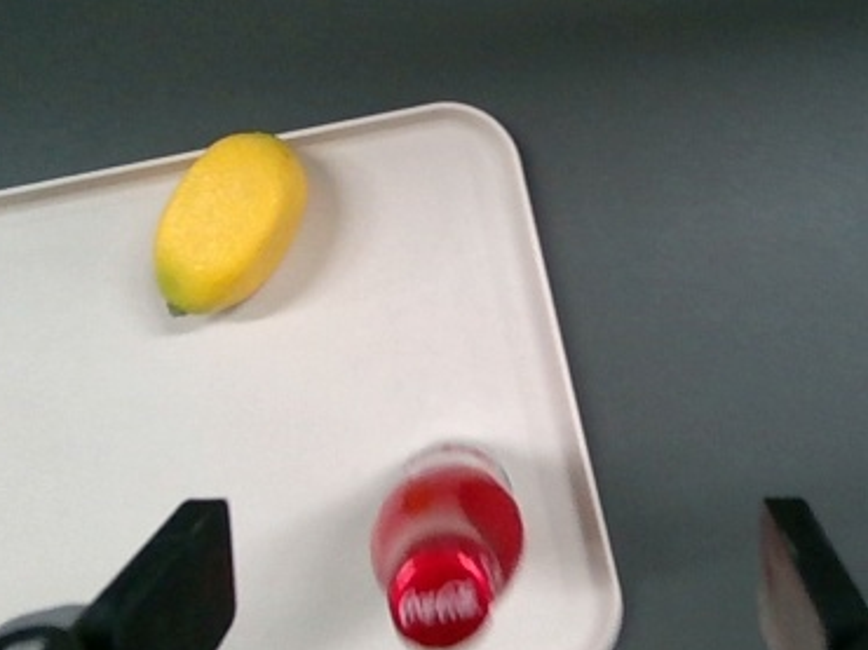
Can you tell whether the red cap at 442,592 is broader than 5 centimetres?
no
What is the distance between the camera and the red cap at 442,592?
It's about 31.1 centimetres away.
